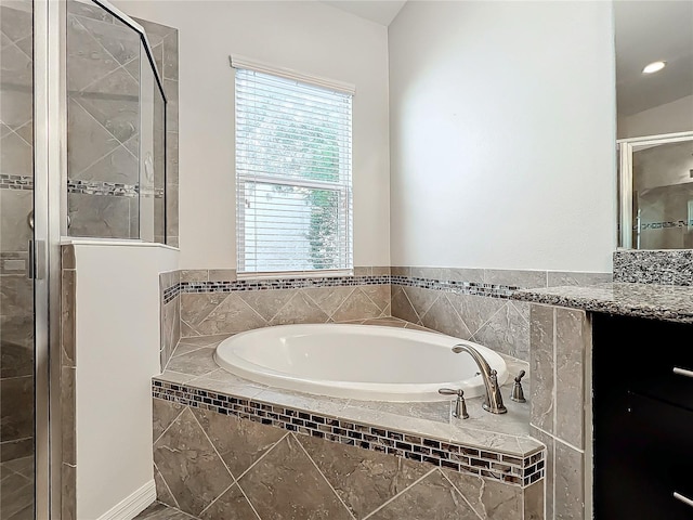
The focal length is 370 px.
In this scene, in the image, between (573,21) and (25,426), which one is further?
(573,21)

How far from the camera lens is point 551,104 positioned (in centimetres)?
162

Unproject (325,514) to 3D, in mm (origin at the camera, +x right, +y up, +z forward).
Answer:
(-67, -811, 1181)

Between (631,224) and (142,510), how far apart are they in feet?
7.00

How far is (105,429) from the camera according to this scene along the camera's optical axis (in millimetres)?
1396

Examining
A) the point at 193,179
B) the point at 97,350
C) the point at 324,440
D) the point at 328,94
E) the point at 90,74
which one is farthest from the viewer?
the point at 328,94

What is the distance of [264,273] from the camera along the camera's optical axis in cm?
256

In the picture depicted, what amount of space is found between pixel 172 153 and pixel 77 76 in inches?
26.5

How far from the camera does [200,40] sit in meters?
2.38

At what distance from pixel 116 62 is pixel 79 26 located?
30cm

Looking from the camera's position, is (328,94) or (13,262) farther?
(328,94)

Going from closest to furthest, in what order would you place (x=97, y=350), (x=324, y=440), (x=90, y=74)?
1. (x=324, y=440)
2. (x=97, y=350)
3. (x=90, y=74)

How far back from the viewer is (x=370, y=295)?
2912 millimetres

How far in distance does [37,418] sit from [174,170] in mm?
1521

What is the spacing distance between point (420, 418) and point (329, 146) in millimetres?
2158

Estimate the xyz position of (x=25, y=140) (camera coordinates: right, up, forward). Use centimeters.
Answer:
(-110, 41, 127)

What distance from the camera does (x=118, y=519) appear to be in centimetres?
139

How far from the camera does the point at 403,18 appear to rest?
9.02 ft

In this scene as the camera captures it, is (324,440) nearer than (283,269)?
Yes

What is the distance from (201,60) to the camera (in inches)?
93.8

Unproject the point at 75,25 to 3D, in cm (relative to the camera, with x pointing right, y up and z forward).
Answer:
(-117, 101, 159)

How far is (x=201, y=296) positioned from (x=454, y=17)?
91.1 inches

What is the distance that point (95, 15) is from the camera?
172 cm
